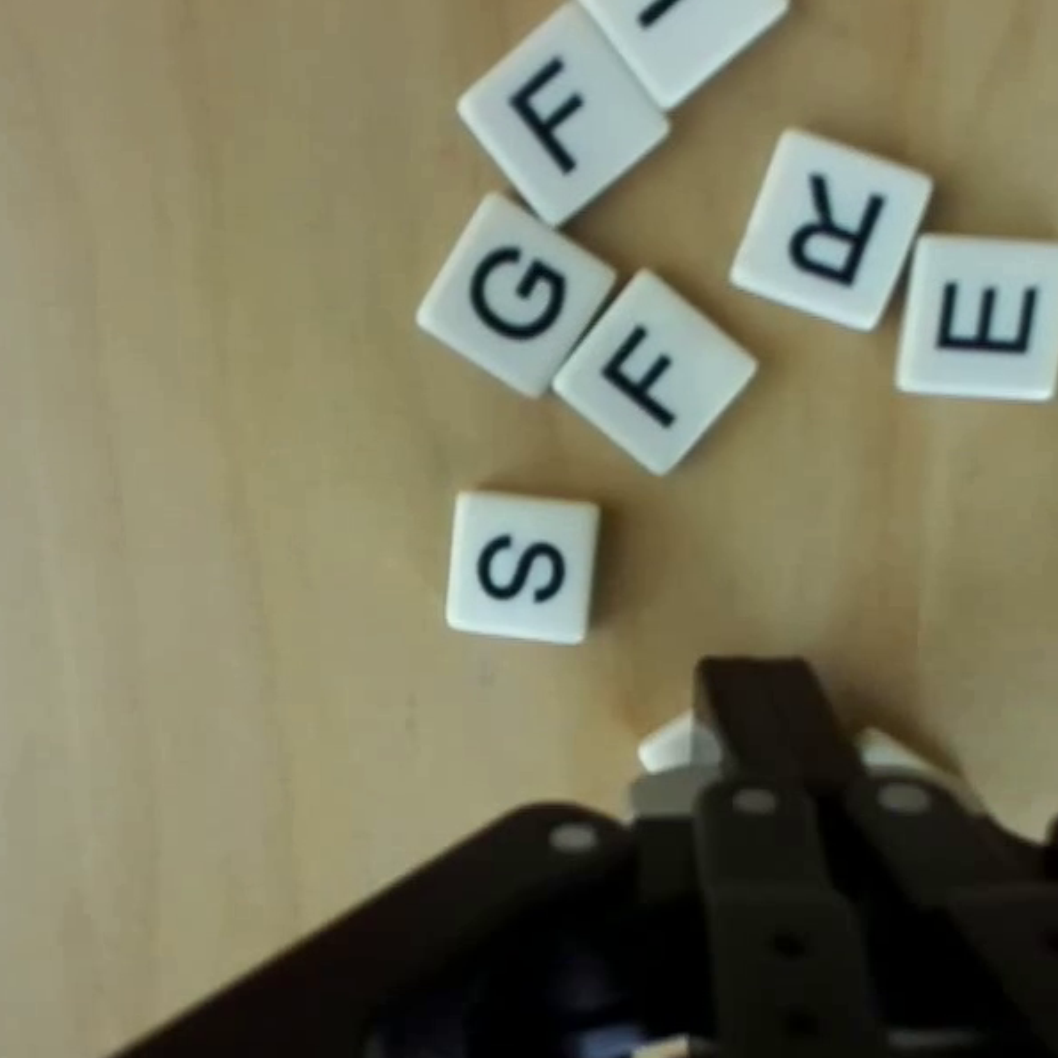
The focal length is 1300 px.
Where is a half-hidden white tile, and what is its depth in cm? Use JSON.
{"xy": [562, 116], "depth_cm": 15.3}
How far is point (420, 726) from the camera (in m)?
0.18
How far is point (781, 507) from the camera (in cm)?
16.8
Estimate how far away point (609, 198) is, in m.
0.16
